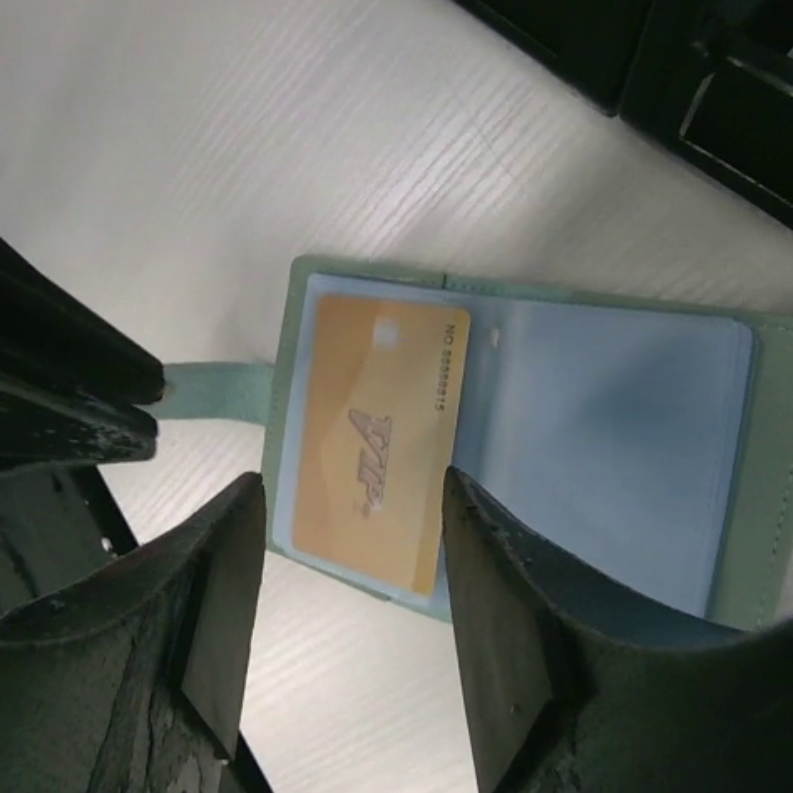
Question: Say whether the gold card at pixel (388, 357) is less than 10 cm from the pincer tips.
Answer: yes

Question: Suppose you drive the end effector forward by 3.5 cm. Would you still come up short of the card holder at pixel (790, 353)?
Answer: no

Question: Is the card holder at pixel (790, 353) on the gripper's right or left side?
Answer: right

